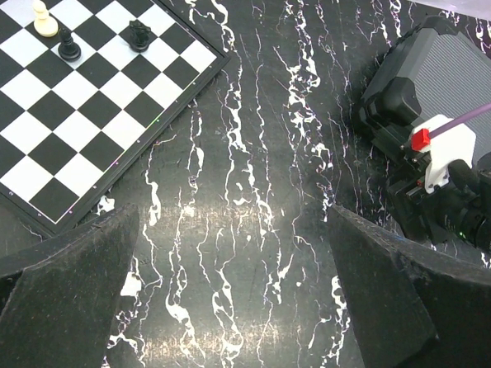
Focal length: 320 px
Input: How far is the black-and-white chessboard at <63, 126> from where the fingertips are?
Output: around 11.4in
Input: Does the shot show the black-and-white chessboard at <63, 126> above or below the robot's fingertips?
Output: above
